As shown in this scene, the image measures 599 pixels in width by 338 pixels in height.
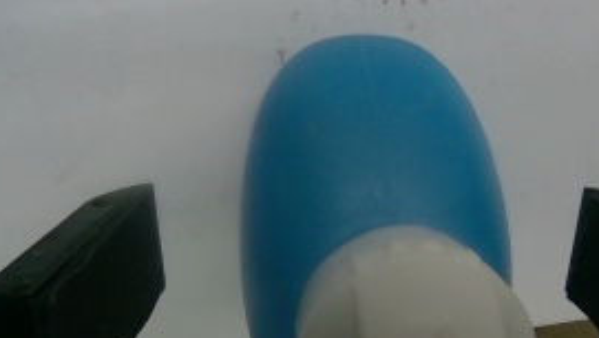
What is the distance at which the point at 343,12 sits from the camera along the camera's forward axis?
9.38 inches

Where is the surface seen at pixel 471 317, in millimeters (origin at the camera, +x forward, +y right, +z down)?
(57, 21, 18)

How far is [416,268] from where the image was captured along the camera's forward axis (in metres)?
0.062

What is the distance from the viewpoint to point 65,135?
0.243 m

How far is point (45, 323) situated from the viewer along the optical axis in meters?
0.063

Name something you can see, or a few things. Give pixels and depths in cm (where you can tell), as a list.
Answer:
- blue bottle (374, 175)
- white cap (416, 336): 5.7 cm

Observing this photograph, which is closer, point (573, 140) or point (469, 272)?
point (469, 272)

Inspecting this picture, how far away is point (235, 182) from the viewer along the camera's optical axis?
0.816 feet

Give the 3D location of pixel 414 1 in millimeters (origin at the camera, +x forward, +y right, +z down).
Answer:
(238, 58, -84)

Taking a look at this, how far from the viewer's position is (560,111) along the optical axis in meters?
0.248

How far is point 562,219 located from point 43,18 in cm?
28.6

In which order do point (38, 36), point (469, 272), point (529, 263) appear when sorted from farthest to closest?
point (529, 263) > point (38, 36) > point (469, 272)

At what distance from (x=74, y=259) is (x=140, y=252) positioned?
0.066 ft

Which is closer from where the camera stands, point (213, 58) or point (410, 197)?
point (410, 197)

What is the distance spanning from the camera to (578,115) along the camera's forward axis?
249mm

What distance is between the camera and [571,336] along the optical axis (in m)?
0.360

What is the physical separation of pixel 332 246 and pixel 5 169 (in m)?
0.228

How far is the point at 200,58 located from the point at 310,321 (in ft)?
0.640
